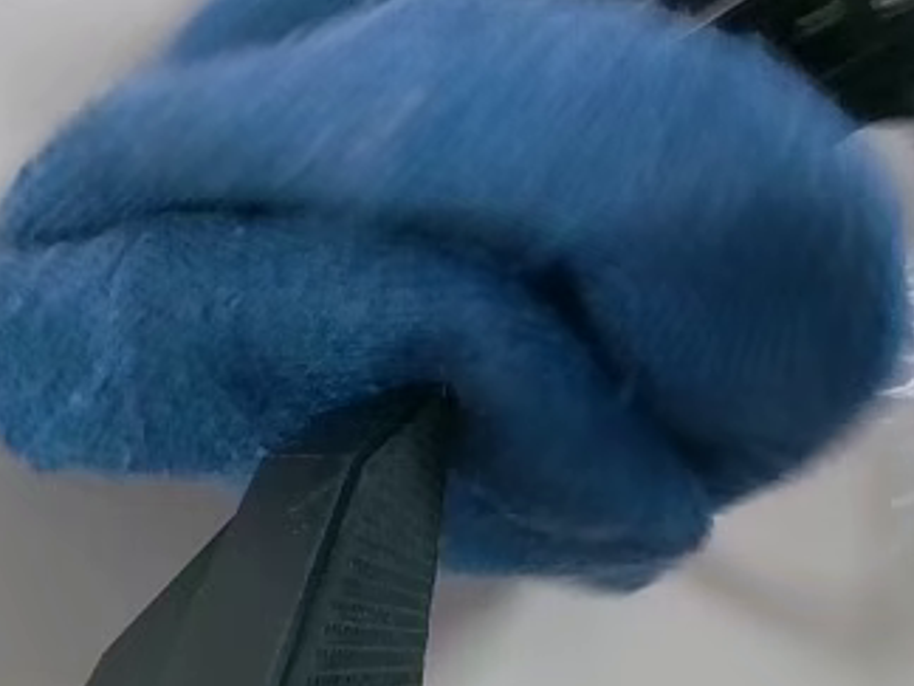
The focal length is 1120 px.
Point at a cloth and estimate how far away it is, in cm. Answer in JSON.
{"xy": [548, 199], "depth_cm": 9.4}
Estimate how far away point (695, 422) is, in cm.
10.7
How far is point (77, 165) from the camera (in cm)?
10.7
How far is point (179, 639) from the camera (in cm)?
6.5
